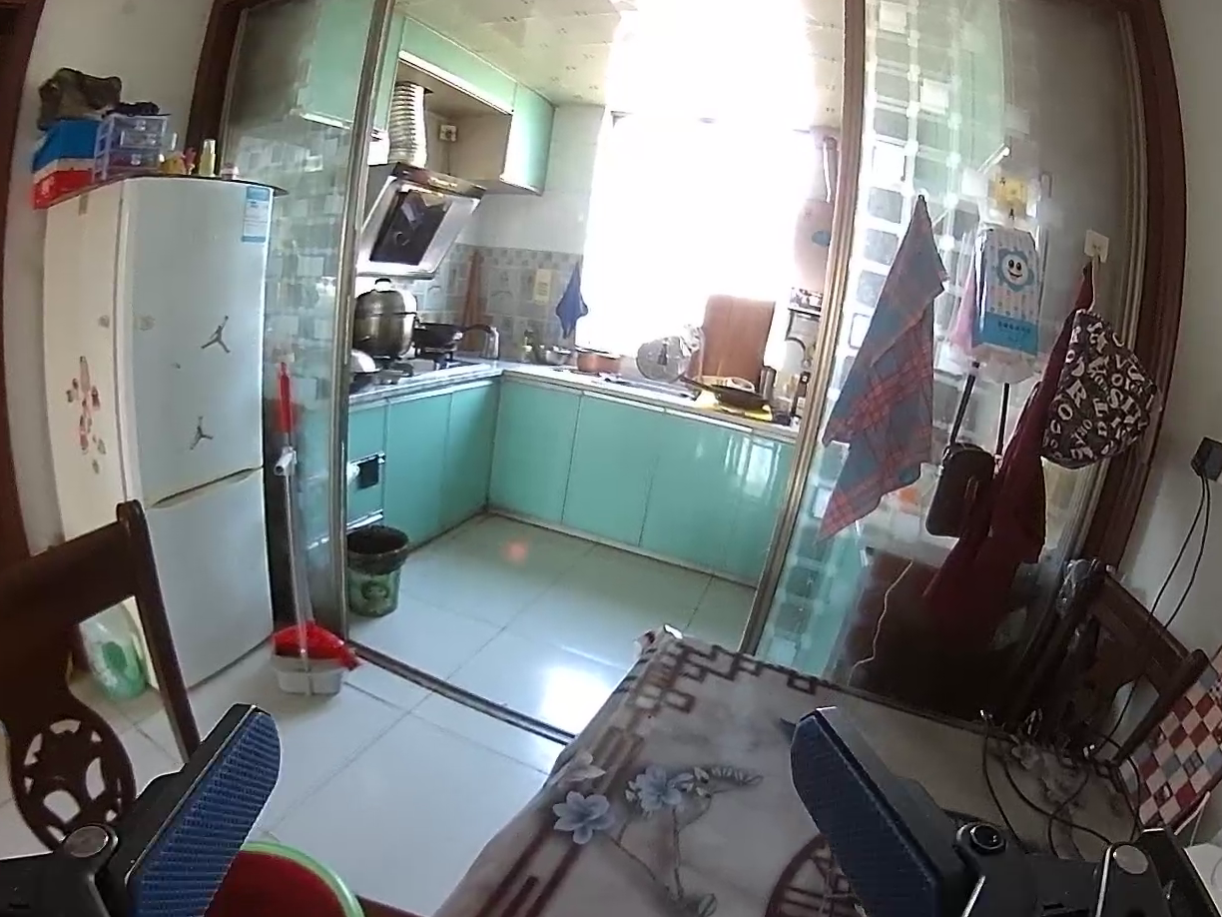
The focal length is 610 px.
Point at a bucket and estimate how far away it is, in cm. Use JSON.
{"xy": [378, 550], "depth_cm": 218.0}
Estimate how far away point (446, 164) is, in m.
2.778
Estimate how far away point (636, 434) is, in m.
2.741
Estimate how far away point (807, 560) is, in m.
1.241
